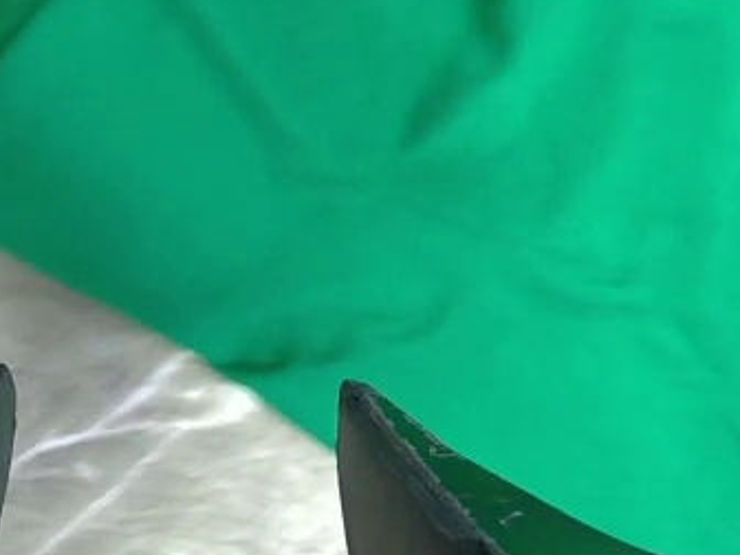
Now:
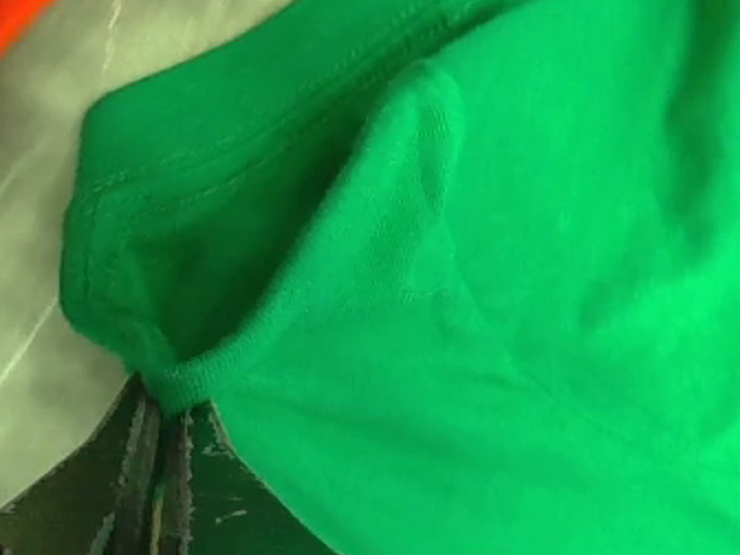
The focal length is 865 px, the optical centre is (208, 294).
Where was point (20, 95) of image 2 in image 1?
out of view
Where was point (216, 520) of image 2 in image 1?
on the gripper
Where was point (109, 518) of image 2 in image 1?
on the gripper
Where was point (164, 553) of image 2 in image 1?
on the gripper
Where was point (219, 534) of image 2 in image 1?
on the gripper
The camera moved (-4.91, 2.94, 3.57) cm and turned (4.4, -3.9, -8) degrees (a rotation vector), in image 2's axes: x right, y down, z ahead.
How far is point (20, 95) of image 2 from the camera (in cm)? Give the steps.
In image 1: out of view, so can't triangulate
Depth ≈ 17.4 cm
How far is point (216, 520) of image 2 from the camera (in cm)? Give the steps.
In image 1: it moves with the camera, so can't triangulate
Depth ≈ 8.6 cm
